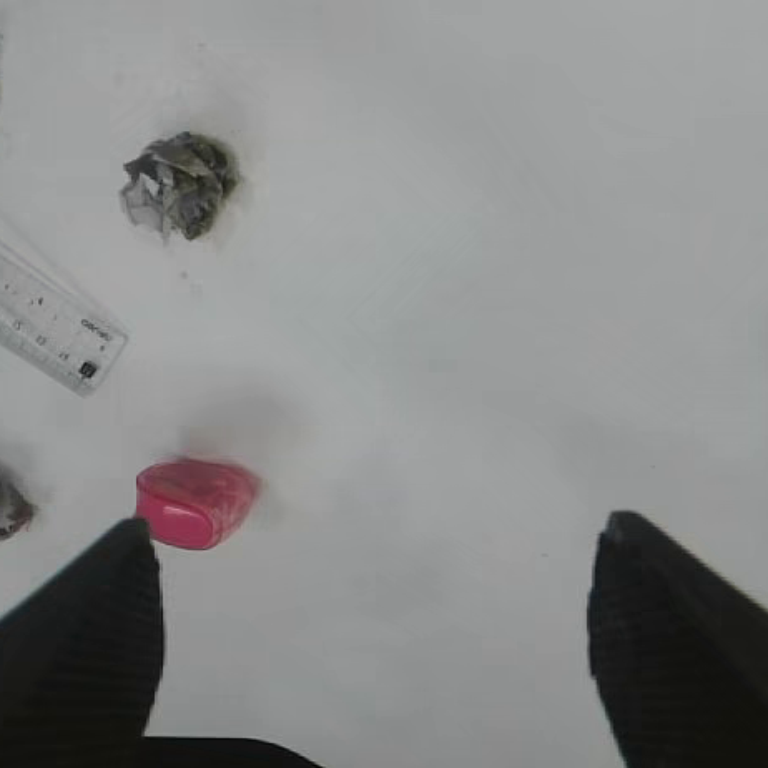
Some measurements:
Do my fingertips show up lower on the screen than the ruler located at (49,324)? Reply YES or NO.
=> YES.
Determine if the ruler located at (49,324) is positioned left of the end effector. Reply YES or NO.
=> YES.
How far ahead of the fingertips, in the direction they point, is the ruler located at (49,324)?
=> 191 mm.
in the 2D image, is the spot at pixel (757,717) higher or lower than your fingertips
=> Lower.
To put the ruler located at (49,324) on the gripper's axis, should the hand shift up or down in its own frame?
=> Down.
